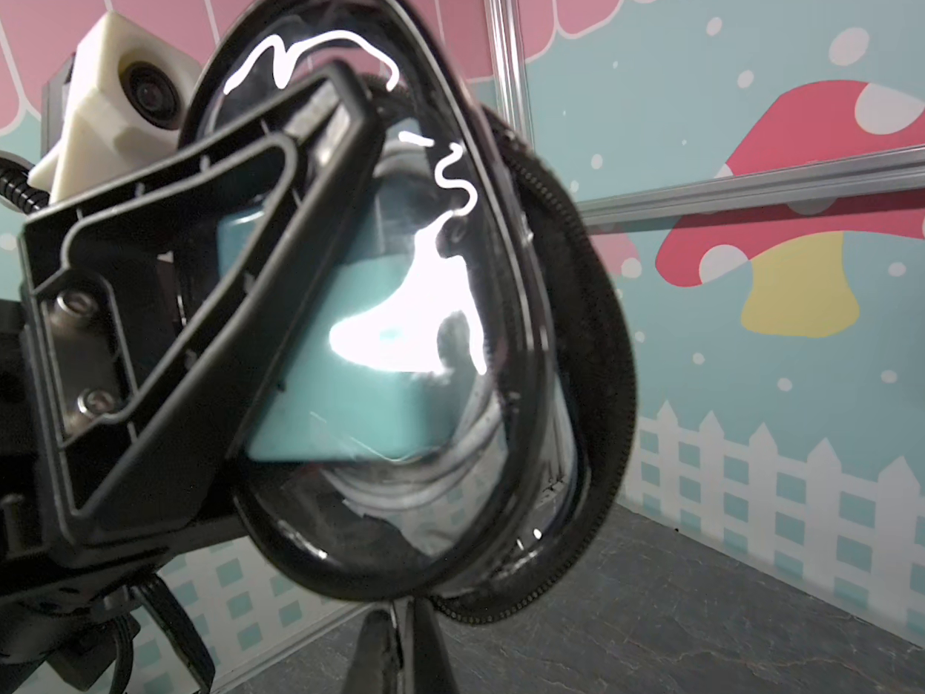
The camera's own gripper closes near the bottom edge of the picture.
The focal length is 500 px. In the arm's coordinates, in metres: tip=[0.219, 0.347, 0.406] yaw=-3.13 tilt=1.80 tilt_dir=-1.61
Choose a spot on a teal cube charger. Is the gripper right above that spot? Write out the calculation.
Teal cube charger: at (347, 404)
Where the gripper would land: (394, 648)
Error right in the image ≈ 0.001 m
Error up in the image ≈ 0.000 m
Image right, in the arm's axes = (cos(yaw), sin(yaw)) = (cos(-3.13), sin(-3.13)) = (-1.000, -0.012)
Image up, in the arm's axes = (-sin(yaw), cos(yaw)) = (0.012, -1.000)
Move = error right × image right + error up × image up = 0.001 × (-1.000, -0.012) + 0.000 × (0.012, -1.000) = (-0.001, 0.000) m
Goal = tip + move = (0.219, 0.347) + (-0.001, 0.000) = (0.218, 0.347) m
Length of the move = √((-0.001)² + 0.000²) = 0.001 m
Lined up (within 0.02 m)? 0.001 < 0.02, so yes
